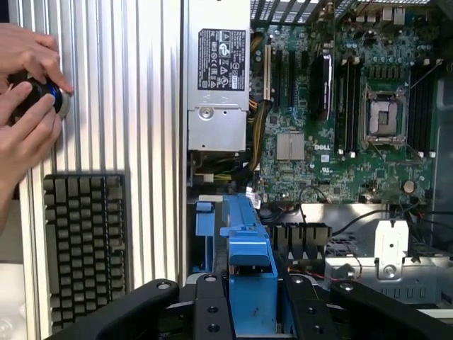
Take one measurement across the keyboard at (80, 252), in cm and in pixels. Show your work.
True size ≈ 12.0 cm
Edge pixels: (47, 254), (125, 250)
Apparent size = √((125 − 47)² + (254 − 250)²) = 78 px
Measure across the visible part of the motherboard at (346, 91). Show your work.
True size ≈ 29.5 cm
Edge pixels: (346, 19), (346, 202)
Apparent size = 202 − 19 = 183 px
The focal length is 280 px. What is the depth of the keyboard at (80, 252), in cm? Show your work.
Depth = focal length × true size / apparent size = 280 × 12.0 / 78 = 43.1 cm
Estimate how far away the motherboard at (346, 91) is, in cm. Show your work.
Depth = focal length × true size / apparent size = 280 × 29.5 / 183 = 45.1 cm
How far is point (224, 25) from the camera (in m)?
0.29
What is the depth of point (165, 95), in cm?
46.4
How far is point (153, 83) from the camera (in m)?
0.46
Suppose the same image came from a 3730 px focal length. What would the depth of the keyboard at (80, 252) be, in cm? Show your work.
Depth = focal length × true size / apparent size = 3730 × 12.0 / 78 = 573.8 cm
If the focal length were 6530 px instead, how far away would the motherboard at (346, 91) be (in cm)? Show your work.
Depth = focal length × true size / apparent size = 6530 × 29.5 / 183 = 1052.7 cm
